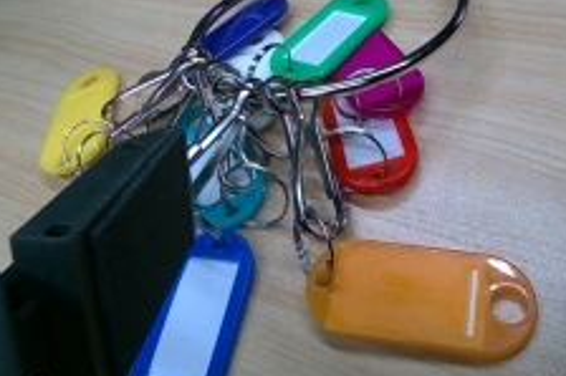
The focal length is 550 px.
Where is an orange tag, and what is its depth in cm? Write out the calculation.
Position in the image: (415, 296)
Endpoints: (307, 278), (536, 316)
Apparent size = √((536 − 307)² + (316 − 278)²) = 232 px
Real size ≈ 4.8 cm
Distance = focal length × real size / apparent size = 550 × 4.8 / 232 = 11.4 cm
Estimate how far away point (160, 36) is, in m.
0.199
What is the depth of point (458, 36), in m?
0.165
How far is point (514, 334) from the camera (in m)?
0.107
